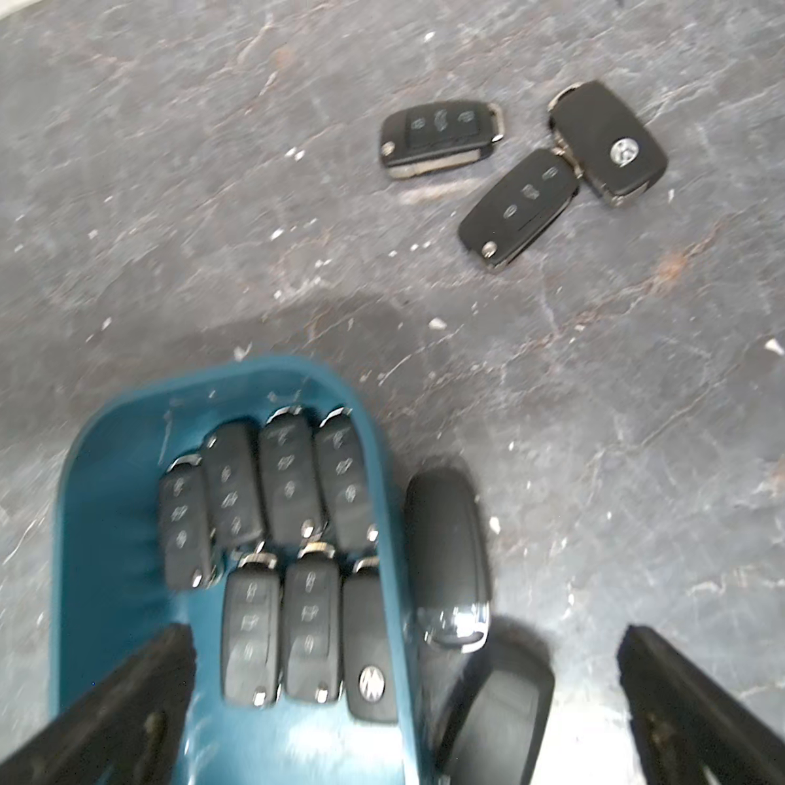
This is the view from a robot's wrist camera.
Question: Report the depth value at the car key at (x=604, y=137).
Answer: Roughly 22.4 cm.

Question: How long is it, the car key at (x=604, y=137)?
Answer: Roughly 6.8 cm.

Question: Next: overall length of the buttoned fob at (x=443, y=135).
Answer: Roughly 7.0 cm.

